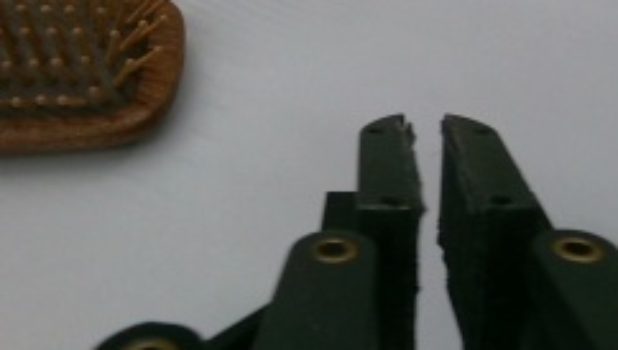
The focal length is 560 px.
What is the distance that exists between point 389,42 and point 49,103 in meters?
0.132

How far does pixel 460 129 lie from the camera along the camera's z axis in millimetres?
91

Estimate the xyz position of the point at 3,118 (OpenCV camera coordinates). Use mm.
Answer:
(-100, -19, 195)

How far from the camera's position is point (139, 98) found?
0.202m

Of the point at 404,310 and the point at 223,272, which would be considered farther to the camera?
the point at 223,272

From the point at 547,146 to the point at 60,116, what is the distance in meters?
0.170

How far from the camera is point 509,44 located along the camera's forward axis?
0.766 feet

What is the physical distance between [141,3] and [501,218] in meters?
0.193

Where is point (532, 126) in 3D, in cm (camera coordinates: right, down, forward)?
(8.5, -1.8, 20.1)

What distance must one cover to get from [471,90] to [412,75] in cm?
2.5

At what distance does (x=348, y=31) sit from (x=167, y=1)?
0.077 m

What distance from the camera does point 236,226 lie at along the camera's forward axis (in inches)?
7.07

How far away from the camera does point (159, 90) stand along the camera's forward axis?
205mm

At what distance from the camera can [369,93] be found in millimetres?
216

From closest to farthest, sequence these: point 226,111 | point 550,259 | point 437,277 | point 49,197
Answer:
point 550,259 < point 437,277 < point 49,197 < point 226,111

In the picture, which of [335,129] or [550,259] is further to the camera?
[335,129]

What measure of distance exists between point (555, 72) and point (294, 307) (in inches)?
7.85

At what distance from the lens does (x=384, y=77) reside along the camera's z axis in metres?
0.222

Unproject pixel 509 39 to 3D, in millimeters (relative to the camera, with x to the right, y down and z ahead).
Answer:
(90, -61, 236)

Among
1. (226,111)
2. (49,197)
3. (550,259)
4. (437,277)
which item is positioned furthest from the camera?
(226,111)

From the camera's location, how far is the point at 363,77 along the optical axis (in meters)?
0.223

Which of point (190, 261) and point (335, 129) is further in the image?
point (335, 129)

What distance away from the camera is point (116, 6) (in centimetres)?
21.8
